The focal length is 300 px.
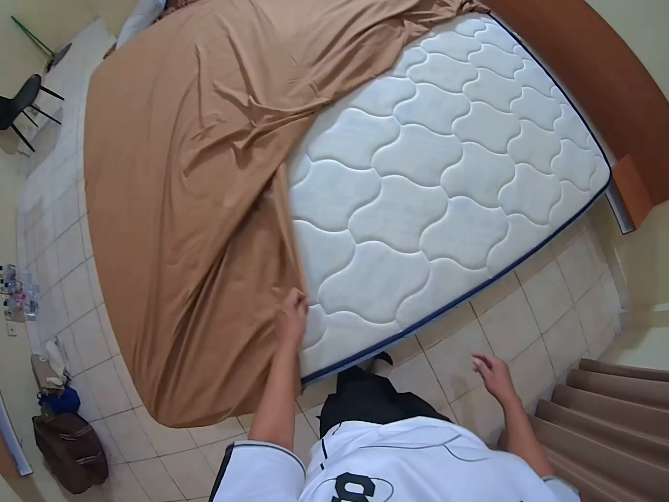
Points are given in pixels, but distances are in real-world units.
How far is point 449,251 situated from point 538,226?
0.353 meters

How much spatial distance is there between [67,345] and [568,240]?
298.9 cm

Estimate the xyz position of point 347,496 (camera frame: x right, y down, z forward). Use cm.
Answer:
(1.2, 22.5, 20.6)

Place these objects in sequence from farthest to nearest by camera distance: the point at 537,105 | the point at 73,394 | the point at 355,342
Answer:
the point at 73,394, the point at 537,105, the point at 355,342

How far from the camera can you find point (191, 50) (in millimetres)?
906

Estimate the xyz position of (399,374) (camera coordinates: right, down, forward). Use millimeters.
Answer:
(282, 534, 1201)

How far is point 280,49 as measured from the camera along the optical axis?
872 mm

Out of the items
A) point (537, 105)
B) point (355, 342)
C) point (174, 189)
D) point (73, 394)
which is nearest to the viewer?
point (355, 342)

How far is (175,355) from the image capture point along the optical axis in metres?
0.716

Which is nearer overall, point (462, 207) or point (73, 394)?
point (462, 207)

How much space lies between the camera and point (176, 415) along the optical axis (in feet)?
2.242

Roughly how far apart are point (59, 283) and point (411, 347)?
6.851 feet

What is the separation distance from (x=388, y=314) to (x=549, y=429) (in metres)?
1.006

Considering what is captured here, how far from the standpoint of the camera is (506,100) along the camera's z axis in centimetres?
89.4

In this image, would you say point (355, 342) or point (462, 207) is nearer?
point (355, 342)

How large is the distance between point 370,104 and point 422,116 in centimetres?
17.2

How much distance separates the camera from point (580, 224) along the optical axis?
1304mm

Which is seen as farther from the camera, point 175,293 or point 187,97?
point 187,97

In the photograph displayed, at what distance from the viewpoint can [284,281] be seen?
0.751 metres

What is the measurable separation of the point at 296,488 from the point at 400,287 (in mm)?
577

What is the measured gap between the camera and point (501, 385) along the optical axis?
46.2 centimetres

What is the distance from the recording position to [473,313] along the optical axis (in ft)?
4.075

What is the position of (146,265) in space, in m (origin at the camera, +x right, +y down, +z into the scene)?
(-0.554, 0.043, 0.758)
